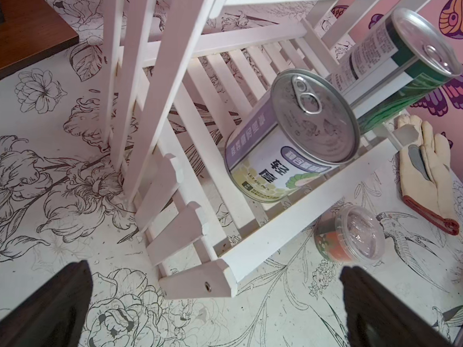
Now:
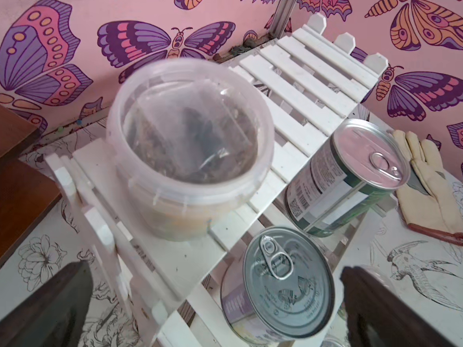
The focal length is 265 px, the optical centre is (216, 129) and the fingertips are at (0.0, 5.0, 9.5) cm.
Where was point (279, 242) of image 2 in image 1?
[312, 87]
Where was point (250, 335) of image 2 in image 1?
[251, 175]
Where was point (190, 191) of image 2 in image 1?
out of view
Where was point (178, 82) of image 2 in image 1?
out of view
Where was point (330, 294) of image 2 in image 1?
[353, 146]
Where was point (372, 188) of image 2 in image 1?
[422, 67]
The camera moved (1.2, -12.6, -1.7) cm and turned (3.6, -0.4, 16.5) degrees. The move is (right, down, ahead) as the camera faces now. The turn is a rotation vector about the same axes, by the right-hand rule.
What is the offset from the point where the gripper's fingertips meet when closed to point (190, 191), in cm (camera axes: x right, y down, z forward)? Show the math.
Match in image 1: out of view, so can't triangulate
Depth by eye ≈ 8.9 cm
Right of the camera ≈ -0.9 cm
Down from the camera ≈ 1.9 cm
From the fingertips = (right, down, depth) − fingertips = (-0.9, 1.9, 8.9) − (0.0, 5.0, 9.5) = (-0.9, -3.1, -0.6) cm
Between the fingers? no
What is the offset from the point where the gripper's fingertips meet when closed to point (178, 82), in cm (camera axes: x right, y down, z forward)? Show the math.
Match in image 1: out of view, so can't triangulate
Depth by eye ≈ 12.0 cm
Right of the camera = (x − centre x) × depth ÷ focal length = (178 − 216) × 12.0 ÷ 265 = -1.7 cm
Down from the camera = (y − centre y) × depth ÷ focal length = (82 − 129) × 12.0 ÷ 265 = -2.1 cm
From the fingertips = (right, down, depth) − fingertips = (-1.7, -2.1, 12.0) − (0.0, 5.0, 9.5) = (-1.7, -7.1, 2.5) cm
Between the fingers? no
